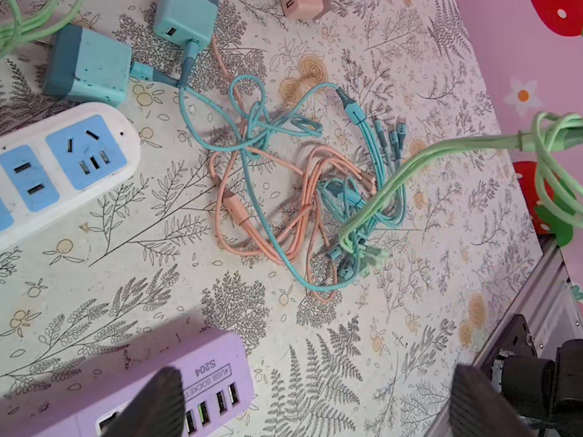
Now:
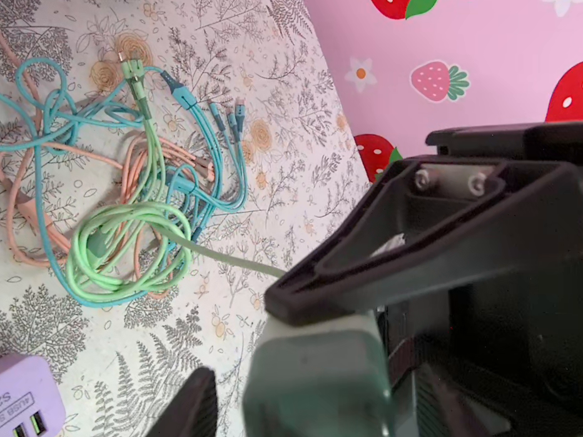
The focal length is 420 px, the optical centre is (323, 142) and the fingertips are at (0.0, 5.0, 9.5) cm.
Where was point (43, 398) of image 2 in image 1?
[238, 372]
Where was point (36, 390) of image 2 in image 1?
[233, 363]
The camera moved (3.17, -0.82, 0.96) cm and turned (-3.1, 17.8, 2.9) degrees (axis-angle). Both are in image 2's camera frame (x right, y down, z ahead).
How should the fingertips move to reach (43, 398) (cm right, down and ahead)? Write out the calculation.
In image 1: (238, 372)
Lens distortion: small
Corrected for the turn = (238, 372) rotated by (3.1, -17.8, -2.9) degrees = (106, 375)
Parallax in x = 106 - 43 = 63 px
Pixels from centre = 106 - 323 = -217 px
Depth = (focal length * move right - pixels from centre * move ahead) / parallax = (420 * 3.17 - (-217) * 0.96) / 63 = (1331.4 - (-208.32)) / 63 = 1539.72 / 63 = 24.4 cm
Right of the camera ~ -16.3 cm
Down from the camera ~ 13.9 cm
Offset = (right, down, depth) - fingertips = (-16.3, 13.9, 24.4) - (0.0, 5.0, 9.5) = (-16.3, 8.9, 14.9) cm
If I closed now, would that point be between the fingertips? no
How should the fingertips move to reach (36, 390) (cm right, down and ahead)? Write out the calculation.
In image 1: (233, 363)
Lens distortion: small
Corrected for the turn = (233, 363) rotated by (3.1, -17.8, -2.9) degrees = (99, 367)
Parallax in x = 99 - 36 = 63 px
Pixels from centre = 99 - 323 = -224 px
Depth = (focal length * move right - pixels from centre * move ahead) / parallax = (420 * 3.17 - (-224) * 0.96) / 63 = (1331.4 - (-215.04)) / 63 = 1546.44 / 63 = 24.5 cm
Right of the camera ~ -16.8 cm
Down from the camera ~ 13.6 cm
Offset = (right, down, depth) - fingertips = (-16.8, 13.6, 24.5) - (0.0, 5.0, 9.5) = (-16.8, 8.6, 15.0) cm
If I closed now, would that point be between the fingertips? no
